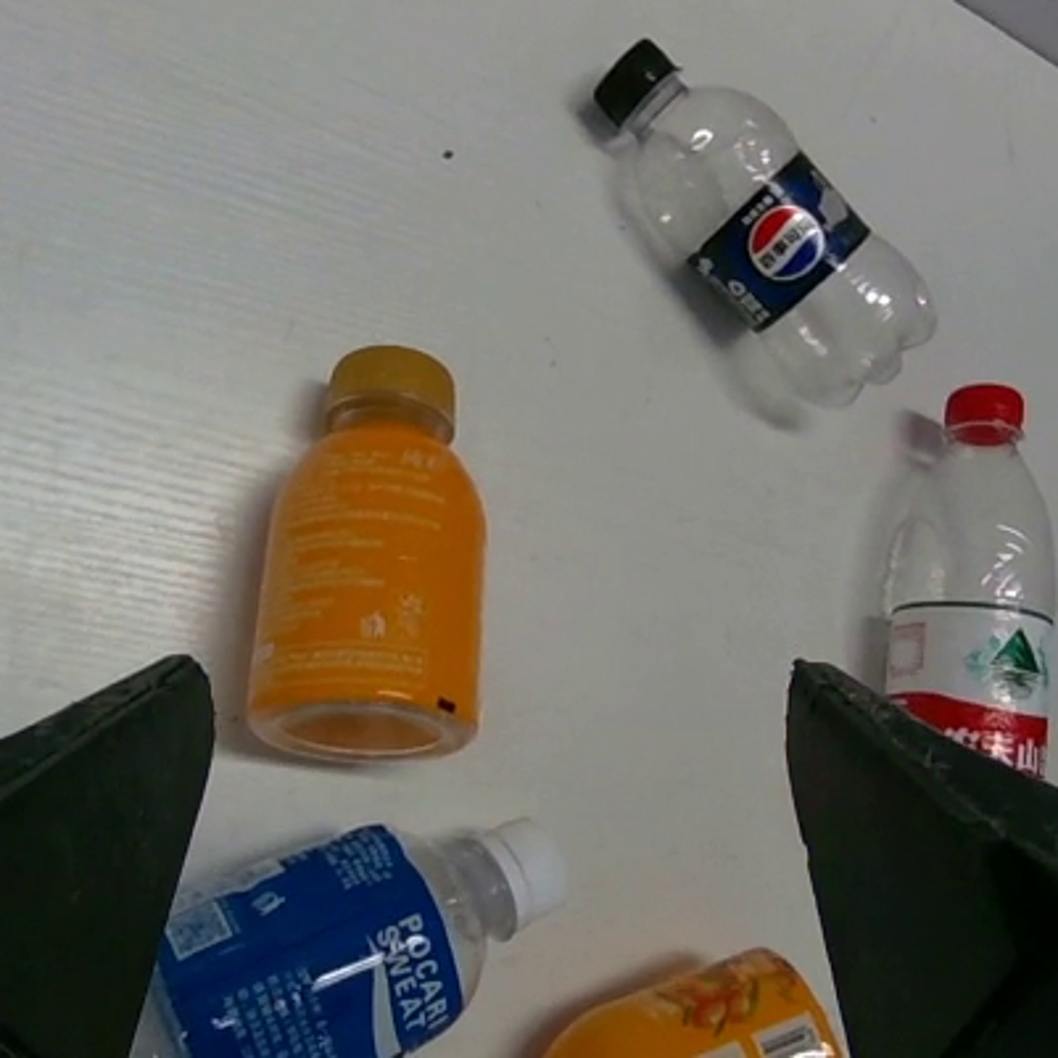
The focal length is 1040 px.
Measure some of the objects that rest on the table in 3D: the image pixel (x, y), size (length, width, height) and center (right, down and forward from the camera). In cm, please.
orange bottle: [368, 639]; [12.0, 5.5, 7.4]; [-4.7, 0.5, 29.9] cm
clear Pepsi bottle: [724, 188]; [15.0, 4.5, 6.2]; [8.1, -11.3, 39.5] cm

